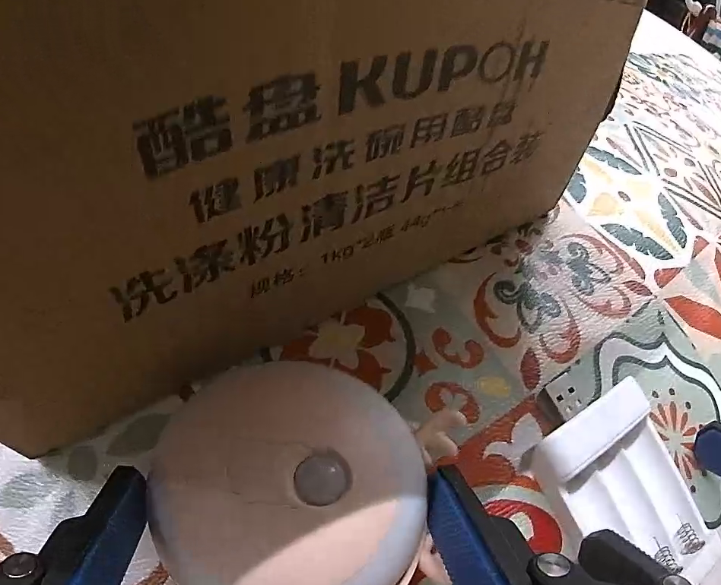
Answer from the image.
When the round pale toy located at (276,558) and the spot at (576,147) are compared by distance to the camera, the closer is the round pale toy located at (276,558).
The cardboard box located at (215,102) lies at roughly 0.069 metres from the camera.
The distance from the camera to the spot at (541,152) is 0.148 metres.
